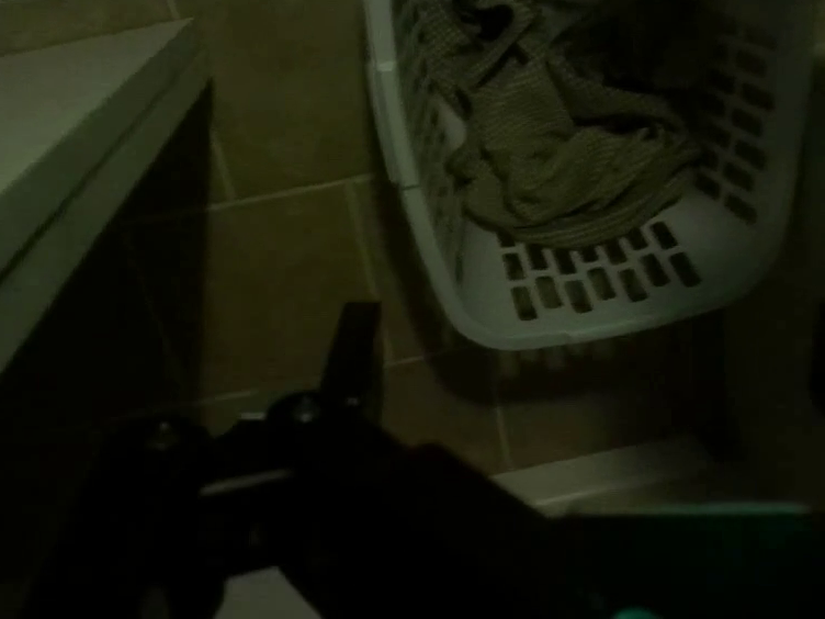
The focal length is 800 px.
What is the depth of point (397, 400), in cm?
127.5
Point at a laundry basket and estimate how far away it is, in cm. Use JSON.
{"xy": [528, 296], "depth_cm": 99.4}
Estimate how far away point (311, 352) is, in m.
1.213
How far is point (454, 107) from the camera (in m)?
1.018
